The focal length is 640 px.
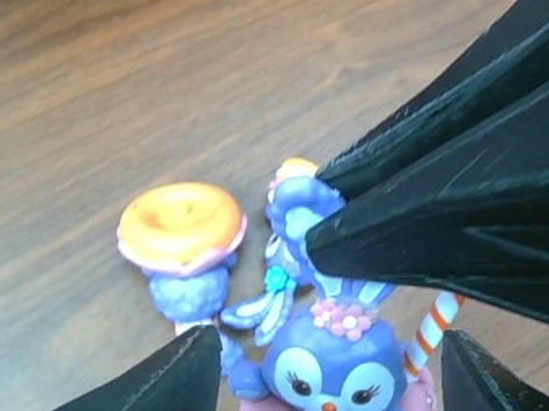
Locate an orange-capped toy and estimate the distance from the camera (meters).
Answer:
(179, 233), 0.298 meters

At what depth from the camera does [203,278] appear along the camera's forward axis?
0.302 meters

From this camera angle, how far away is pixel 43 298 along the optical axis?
12.97 inches

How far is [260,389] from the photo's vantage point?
0.158 meters

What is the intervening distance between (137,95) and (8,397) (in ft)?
0.544

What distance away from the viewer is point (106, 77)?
14.22 inches

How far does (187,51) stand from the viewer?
0.368 meters

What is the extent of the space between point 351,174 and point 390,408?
6.3 cm

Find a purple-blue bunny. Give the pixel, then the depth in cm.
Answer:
[325,389], 14.5 cm

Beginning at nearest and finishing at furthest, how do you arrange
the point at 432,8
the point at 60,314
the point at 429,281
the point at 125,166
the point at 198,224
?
the point at 429,281 → the point at 198,224 → the point at 60,314 → the point at 125,166 → the point at 432,8

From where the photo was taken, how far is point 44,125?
1.155 ft

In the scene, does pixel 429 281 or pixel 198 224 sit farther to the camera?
pixel 198 224

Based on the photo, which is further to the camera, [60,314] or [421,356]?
[60,314]

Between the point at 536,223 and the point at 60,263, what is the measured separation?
0.914 ft

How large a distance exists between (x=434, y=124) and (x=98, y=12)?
0.305 metres

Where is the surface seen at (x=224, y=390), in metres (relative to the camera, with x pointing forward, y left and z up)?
(0.321, 0.024, -0.093)

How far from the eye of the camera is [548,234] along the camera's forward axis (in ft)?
0.332

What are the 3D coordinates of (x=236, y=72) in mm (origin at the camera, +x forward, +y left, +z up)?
(366, 20, 74)

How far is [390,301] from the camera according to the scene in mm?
338
